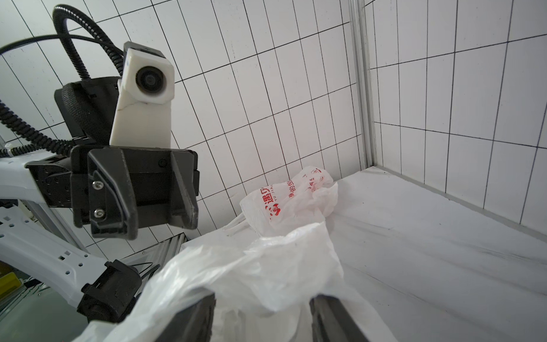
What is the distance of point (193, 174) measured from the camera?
0.582ft

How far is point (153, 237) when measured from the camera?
2.158 feet

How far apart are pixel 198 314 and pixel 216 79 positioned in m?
0.583

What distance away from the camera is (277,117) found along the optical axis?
63.2 centimetres

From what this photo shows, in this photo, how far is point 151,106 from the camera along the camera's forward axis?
0.160 meters

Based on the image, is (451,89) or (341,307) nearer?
(341,307)

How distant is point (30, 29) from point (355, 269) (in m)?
0.865

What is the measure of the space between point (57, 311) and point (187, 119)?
24.35 inches

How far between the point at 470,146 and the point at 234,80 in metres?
0.575

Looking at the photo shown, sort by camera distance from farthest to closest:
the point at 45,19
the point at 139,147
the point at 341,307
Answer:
the point at 45,19, the point at 139,147, the point at 341,307

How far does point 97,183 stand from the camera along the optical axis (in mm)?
133

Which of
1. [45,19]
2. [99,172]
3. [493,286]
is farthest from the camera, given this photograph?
[45,19]

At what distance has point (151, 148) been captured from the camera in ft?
0.545

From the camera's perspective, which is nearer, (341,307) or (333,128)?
(341,307)

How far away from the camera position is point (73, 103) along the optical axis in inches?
6.47

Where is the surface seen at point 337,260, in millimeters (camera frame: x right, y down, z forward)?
(28, 37, 91)

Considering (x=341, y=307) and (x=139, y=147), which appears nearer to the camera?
(x=341, y=307)

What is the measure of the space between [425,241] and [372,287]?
0.146 meters

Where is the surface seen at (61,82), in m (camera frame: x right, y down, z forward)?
(-0.532, -0.207, 0.461)

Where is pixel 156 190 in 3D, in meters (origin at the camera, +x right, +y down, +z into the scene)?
(-0.104, 0.016, 0.170)

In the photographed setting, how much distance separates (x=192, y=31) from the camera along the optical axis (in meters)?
0.506

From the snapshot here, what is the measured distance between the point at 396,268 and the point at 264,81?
52.9cm

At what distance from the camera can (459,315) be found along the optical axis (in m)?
0.294
